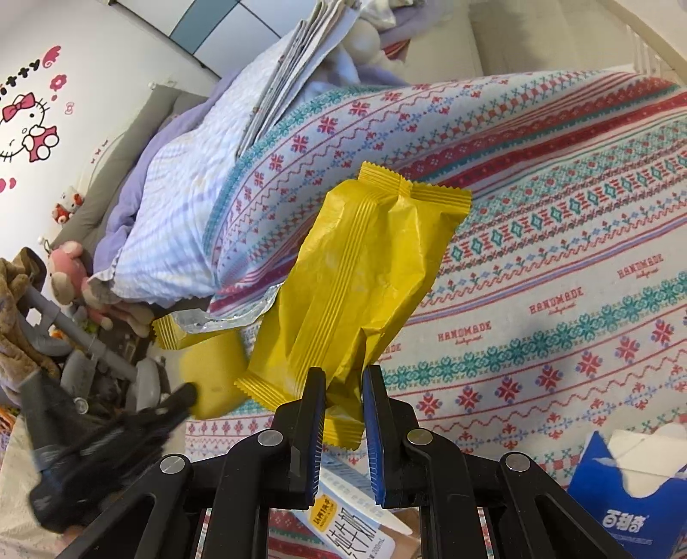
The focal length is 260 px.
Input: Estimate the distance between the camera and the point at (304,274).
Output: Maybe 13.3 cm.
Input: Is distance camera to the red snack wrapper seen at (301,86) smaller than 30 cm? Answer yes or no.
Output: This photo doesn't show any red snack wrapper.
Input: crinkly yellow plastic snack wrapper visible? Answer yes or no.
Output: Yes.
